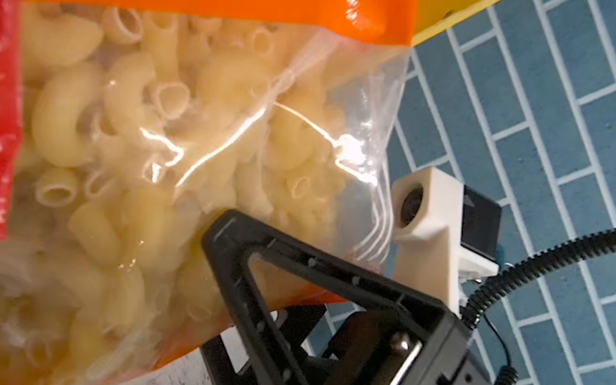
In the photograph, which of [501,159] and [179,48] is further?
[501,159]

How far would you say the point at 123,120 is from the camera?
12.4 cm

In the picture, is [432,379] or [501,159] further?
[501,159]

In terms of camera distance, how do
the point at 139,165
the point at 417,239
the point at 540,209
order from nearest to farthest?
the point at 139,165 < the point at 417,239 < the point at 540,209

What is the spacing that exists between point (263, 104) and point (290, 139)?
0.017 m

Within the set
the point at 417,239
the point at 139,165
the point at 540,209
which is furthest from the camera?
the point at 540,209

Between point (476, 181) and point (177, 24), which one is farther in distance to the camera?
point (476, 181)

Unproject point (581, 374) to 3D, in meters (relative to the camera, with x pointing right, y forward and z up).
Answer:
(0.292, 0.496, -0.183)

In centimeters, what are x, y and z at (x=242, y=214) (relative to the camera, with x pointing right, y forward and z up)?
(-2.0, 14.4, -0.7)

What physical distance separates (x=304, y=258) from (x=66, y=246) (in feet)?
0.229

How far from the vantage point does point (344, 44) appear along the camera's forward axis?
6.46 inches

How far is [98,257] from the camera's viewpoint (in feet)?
0.427

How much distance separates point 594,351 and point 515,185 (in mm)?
183

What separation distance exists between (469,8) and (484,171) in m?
0.329

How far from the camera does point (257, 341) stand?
13.8cm

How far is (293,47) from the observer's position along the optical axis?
14.7 cm

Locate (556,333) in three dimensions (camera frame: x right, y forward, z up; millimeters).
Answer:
(265, 498, -142)

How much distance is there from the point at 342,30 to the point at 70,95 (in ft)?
0.265

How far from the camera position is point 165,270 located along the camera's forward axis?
5.50 inches

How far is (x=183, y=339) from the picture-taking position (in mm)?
150

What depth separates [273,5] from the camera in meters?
0.132

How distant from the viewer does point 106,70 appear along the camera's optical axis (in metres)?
0.122

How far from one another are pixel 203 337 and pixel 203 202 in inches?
1.71
